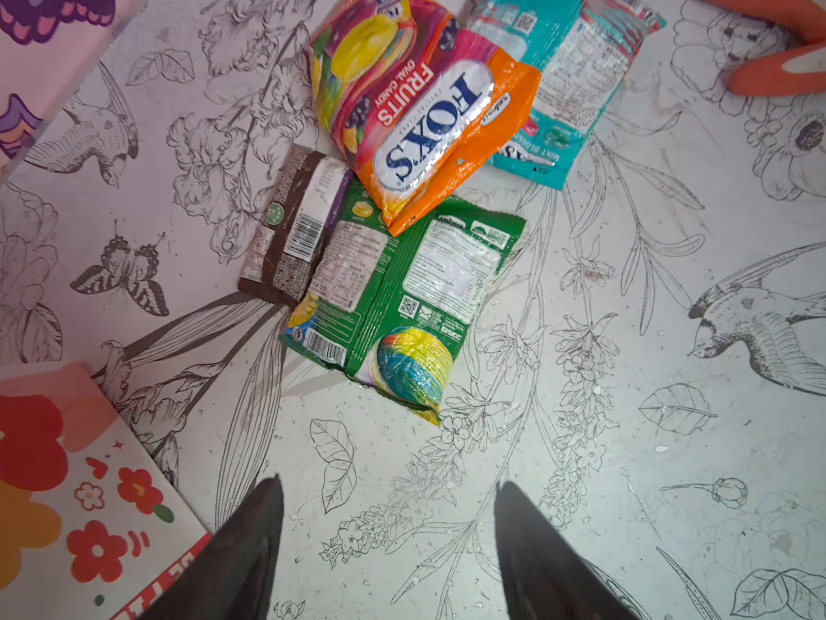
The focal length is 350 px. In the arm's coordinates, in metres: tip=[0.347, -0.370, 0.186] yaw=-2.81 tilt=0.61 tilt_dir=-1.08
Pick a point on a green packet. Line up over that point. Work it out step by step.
Green packet: at (393, 300)
Spot straight below the gripper: (406, 410)
Error right in the picture ≈ -0.008 m
Error up in the picture ≈ 0.072 m
Picture right, in the arm's axes = (cos(yaw), sin(yaw)) = (cos(-2.81), sin(-2.81)) = (-0.946, -0.326)
Picture up, in the arm's axes = (-sin(yaw), cos(yaw)) = (0.326, -0.946)
Move = error right × picture right + error up × picture up = -0.008 × (-0.946, -0.326) + 0.072 × (0.326, -0.946) = (0.031, -0.066) m
Target = tip + move = (0.347, -0.370) + (0.031, -0.066) = (0.378, -0.436) m
Length of the move = √(0.031² + (-0.066)²) = 0.073 m
Lined up before the move (within 0.02 m)? 0.073 ≥ 0.02, so no
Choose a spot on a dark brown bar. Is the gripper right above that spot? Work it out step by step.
Dark brown bar: at (286, 223)
Spot straight below the gripper: (406, 410)
Error right in the picture ≈ -0.092 m
Error up in the picture ≈ 0.132 m
Picture right, in the arm's axes = (cos(yaw), sin(yaw)) = (cos(-2.81), sin(-2.81)) = (-0.946, -0.326)
Picture up, in the arm's axes = (-sin(yaw), cos(yaw)) = (0.326, -0.946)
Move = error right × picture right + error up × picture up = -0.092 × (-0.946, -0.326) + 0.132 × (0.326, -0.946) = (0.130, -0.095) m
Target = tip + move = (0.347, -0.370) + (0.130, -0.095) = (0.477, -0.465) m
Length of the move = √(0.130² + (-0.095)²) = 0.161 m
Lined up (within 0.02 m)? 0.161 ≥ 0.02, so no
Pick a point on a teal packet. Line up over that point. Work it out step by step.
Teal packet: at (570, 80)
Spot straight below the gripper: (406, 410)
Error right in the picture ≈ 0.122 m
Error up in the picture ≈ 0.219 m
Picture right, in the arm's axes = (cos(yaw), sin(yaw)) = (cos(-2.81), sin(-2.81)) = (-0.946, -0.326)
Picture up, in the arm's axes = (-sin(yaw), cos(yaw)) = (0.326, -0.946)
Move = error right × picture right + error up × picture up = 0.122 × (-0.946, -0.326) + 0.219 × (0.326, -0.946) = (-0.044, -0.247) m
Target = tip + move = (0.347, -0.370) + (-0.044, -0.247) = (0.303, -0.617) m
Length of the move = √((-0.044)² + (-0.247)²) = 0.251 m
Lined up before the move (within 0.02 m)? 0.251 ≥ 0.02, so no
